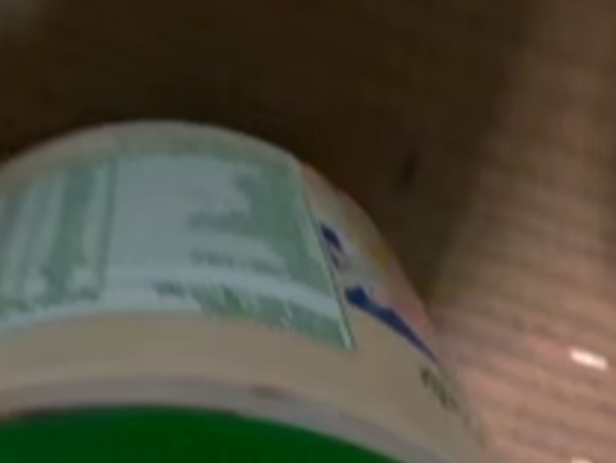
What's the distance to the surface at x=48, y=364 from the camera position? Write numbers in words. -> six centimetres
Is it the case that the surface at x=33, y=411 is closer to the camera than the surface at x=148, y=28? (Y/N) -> Y
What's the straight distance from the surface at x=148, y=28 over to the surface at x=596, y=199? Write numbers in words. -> six centimetres
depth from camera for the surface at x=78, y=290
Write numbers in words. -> seven centimetres
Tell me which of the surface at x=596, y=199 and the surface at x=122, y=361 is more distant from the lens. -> the surface at x=596, y=199
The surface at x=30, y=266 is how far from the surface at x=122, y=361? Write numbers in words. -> two centimetres
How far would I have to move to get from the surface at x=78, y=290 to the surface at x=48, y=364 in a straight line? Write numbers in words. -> one centimetre
